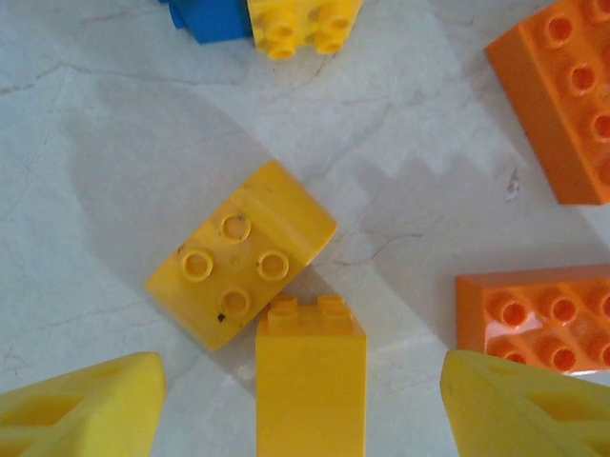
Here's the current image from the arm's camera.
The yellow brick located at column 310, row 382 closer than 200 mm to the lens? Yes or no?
Yes
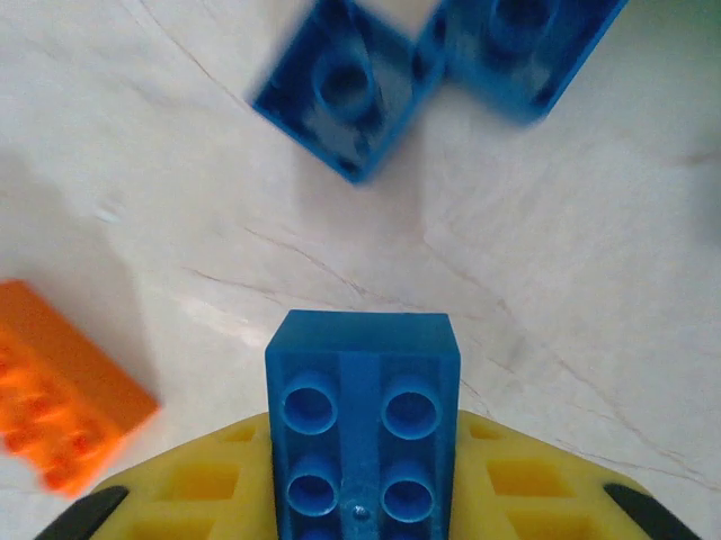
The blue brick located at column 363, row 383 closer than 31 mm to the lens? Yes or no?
No
